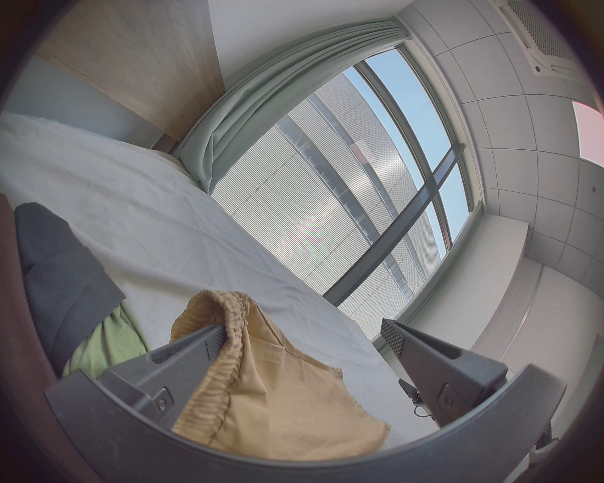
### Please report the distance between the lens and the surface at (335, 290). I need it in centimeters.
141.7

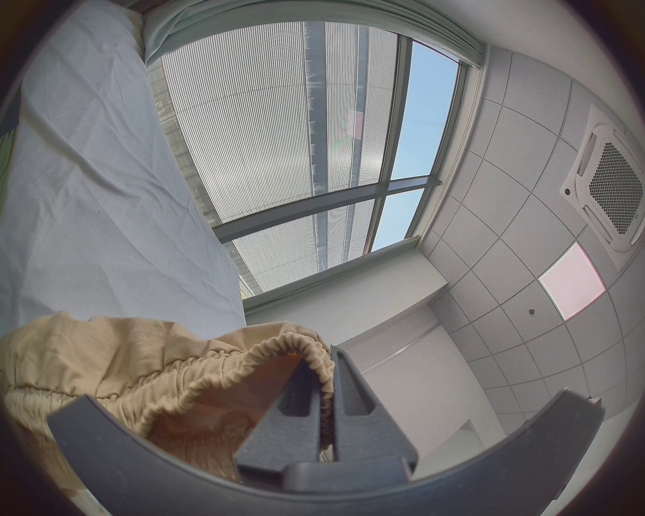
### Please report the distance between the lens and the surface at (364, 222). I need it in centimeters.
202.6

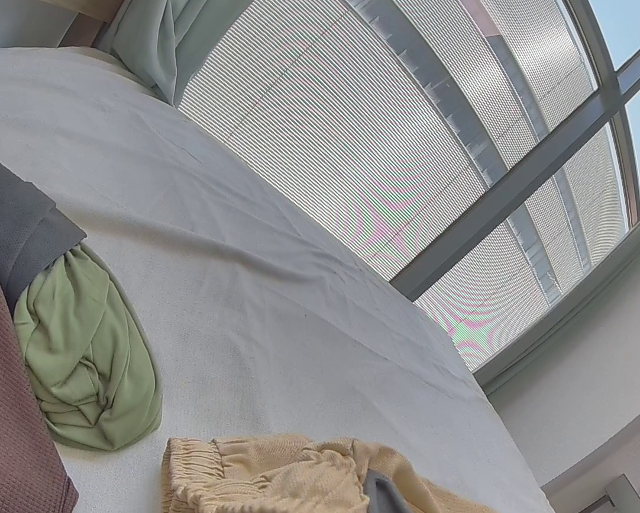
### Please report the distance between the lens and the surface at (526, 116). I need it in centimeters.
125.7

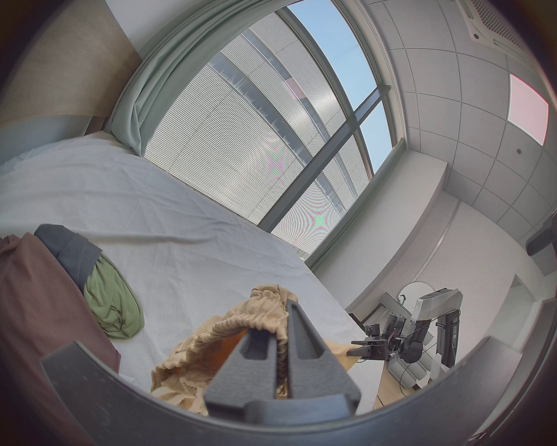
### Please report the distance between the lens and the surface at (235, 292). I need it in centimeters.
46.3

